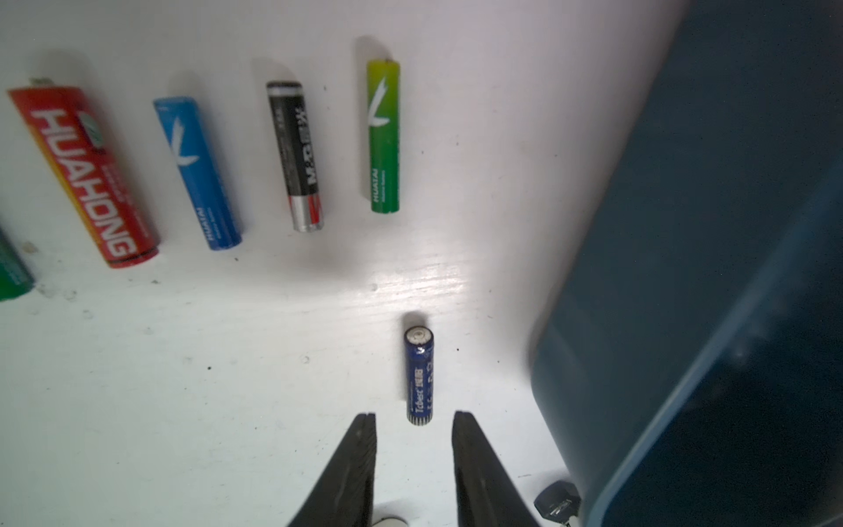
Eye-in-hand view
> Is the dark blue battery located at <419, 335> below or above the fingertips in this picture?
Above.
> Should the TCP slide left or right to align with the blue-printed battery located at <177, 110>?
left
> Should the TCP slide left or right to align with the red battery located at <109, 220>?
left
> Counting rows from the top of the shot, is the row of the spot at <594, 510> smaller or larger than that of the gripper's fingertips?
Larger.
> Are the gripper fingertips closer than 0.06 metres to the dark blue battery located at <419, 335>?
Yes.
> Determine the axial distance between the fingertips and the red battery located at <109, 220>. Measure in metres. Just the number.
0.021
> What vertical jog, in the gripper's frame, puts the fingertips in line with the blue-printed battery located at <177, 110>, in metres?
0.086 up
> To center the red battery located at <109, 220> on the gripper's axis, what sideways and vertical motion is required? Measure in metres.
0.092 left and 0.058 up
